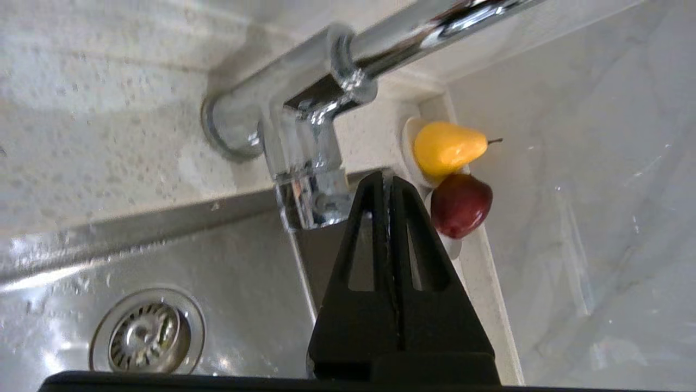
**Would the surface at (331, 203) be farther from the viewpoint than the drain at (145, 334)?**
no

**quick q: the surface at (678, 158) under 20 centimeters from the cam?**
no

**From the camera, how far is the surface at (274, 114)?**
approximately 21.5 centimeters

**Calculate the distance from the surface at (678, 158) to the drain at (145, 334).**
approximately 63.6 centimeters

